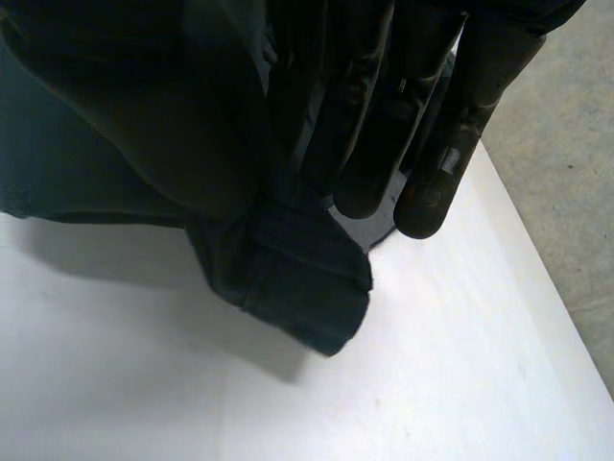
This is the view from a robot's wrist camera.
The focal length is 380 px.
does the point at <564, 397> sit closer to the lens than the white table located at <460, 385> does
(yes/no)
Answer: no
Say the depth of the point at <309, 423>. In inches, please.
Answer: around 6.3 inches
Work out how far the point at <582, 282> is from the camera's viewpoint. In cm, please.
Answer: around 53.5 centimetres
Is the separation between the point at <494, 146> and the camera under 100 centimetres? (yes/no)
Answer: yes
